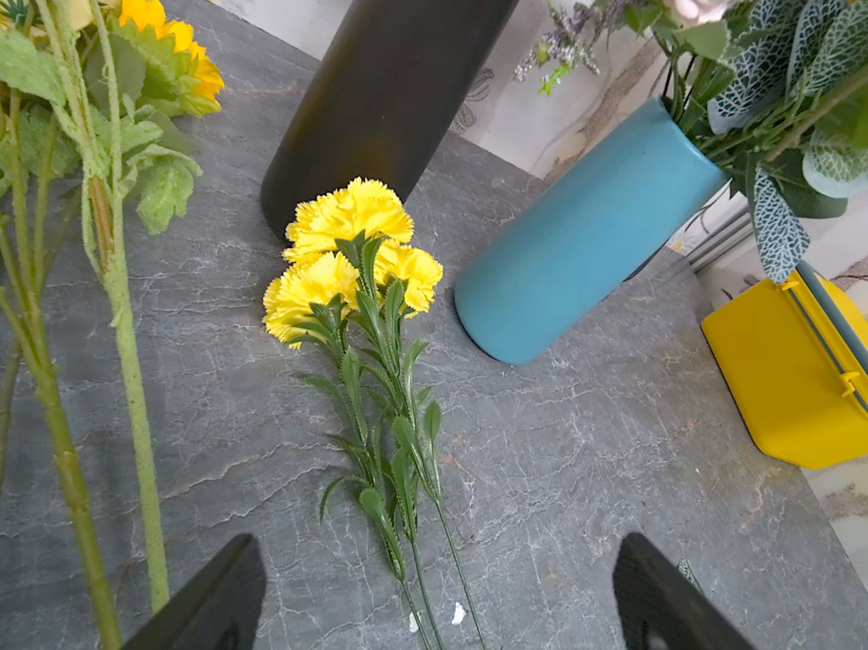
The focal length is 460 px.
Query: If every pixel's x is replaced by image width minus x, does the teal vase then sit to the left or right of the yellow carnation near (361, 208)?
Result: Left
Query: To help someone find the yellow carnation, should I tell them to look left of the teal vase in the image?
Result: Yes
